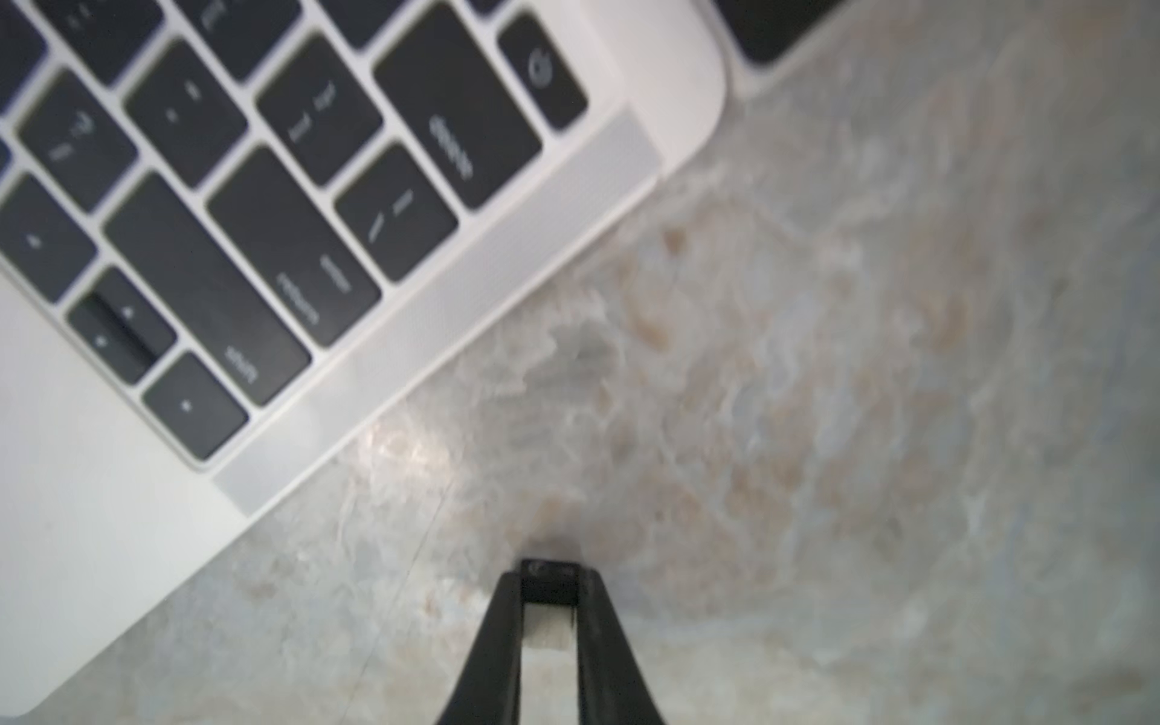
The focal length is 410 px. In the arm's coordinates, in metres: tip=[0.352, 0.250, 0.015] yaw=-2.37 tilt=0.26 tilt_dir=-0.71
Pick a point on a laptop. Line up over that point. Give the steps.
Laptop: at (295, 185)
Where the gripper would land: (557, 594)
Gap right in the image ~ -0.046 m
Gap up in the image ~ 0.081 m
Image right, in the arm's axes = (cos(yaw), sin(yaw)) = (cos(-2.37), sin(-2.37)) = (-0.717, -0.697)
Image up, in the arm's axes = (-sin(yaw), cos(yaw)) = (0.697, -0.717)
Move = gap right * image right + gap up * image up = -0.046 * (-0.717, -0.697) + 0.081 * (0.697, -0.717) = (0.089, -0.026) m
New position = tip + move = (0.352, 0.250) + (0.089, -0.026) = (0.441, 0.224) m
Length of the move = sqrt(0.089**2 + (-0.026)**2) = 0.093 m
Lined up to begin with (within 0.02 m)? 0.093 >= 0.02, so no
